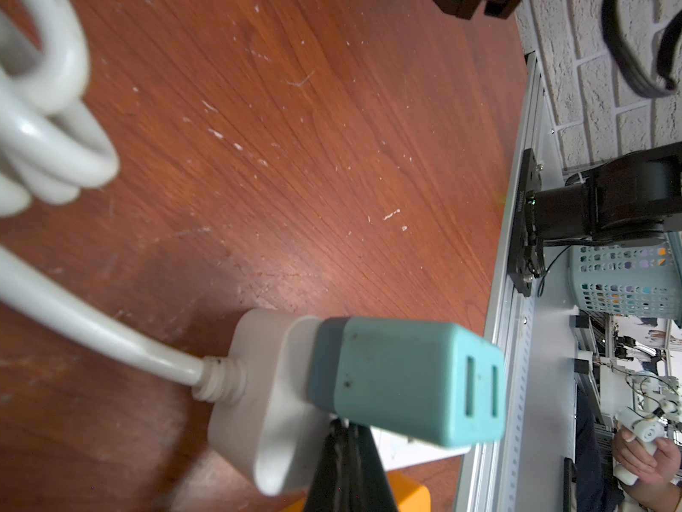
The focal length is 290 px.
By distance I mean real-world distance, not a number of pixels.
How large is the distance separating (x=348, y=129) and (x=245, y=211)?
0.070 m

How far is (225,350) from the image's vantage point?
0.102 m

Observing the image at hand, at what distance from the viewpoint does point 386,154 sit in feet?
0.554

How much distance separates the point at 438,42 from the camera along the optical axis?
0.726 feet

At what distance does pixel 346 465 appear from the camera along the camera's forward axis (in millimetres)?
69

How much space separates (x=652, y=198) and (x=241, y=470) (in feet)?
1.294

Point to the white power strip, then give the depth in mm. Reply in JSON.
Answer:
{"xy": [265, 399], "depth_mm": 81}

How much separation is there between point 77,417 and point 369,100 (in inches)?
6.62

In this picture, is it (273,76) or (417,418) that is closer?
(417,418)

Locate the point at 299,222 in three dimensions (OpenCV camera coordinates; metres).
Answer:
(-0.018, -0.013, 0.125)

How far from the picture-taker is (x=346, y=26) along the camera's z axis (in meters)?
0.148

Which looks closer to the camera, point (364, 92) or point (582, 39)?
point (364, 92)

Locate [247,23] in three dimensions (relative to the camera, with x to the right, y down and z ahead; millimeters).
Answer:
(-35, -82, 111)

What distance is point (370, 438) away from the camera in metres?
0.078

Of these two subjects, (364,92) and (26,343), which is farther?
(364,92)

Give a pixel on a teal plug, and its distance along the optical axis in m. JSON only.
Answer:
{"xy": [403, 381], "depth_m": 0.066}

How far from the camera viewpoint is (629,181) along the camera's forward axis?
0.924ft

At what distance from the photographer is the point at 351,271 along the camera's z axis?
0.481 ft

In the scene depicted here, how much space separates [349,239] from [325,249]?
0.018m
